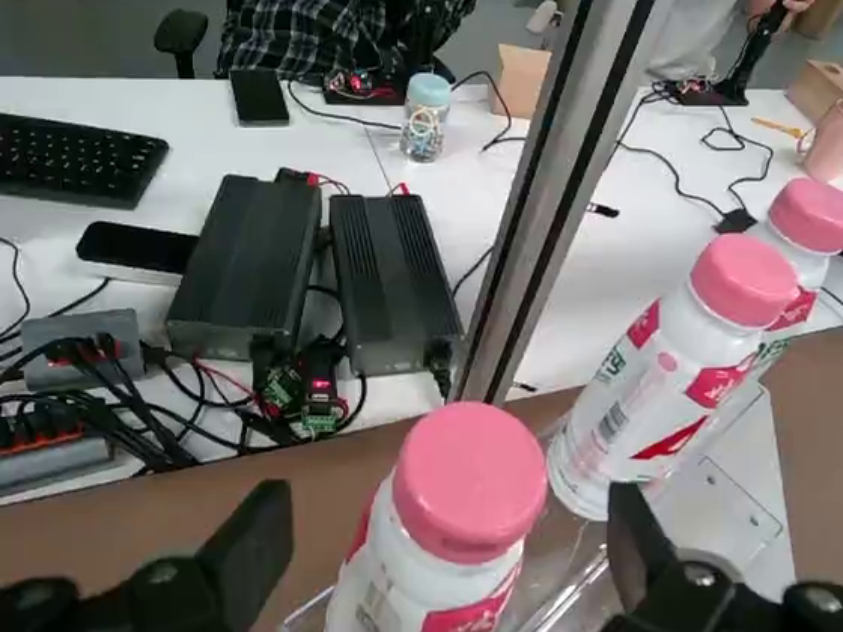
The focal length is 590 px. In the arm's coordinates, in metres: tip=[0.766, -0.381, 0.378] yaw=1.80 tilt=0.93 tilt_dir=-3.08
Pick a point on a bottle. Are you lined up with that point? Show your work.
Bottle: pixel (687, 352)
Going straight down, the gripper lands at: (453, 493)
Error right in the image ≈ 0.104 m
Error up in the image ≈ 0.093 m
Image right, in the arm's axes = (cos(yaw), sin(yaw)) = (cos(1.80), sin(1.80)) = (-0.227, 0.974)
Image up, in the arm's axes = (-sin(yaw), cos(yaw)) = (-0.974, -0.227)
Move = error right · image right + error up · image up = 0.104 · (-0.227, 0.974) + 0.093 · (-0.974, -0.227) = (-0.114, 0.080) m
New position = tip + move = (0.766, -0.381) + (-0.114, 0.080) = (0.652, -0.301) m
Distance to move = √((-0.114)² + 0.080²) = 0.139 m
Lined up (within 0.02 m)? 0.139 ≥ 0.02, so no
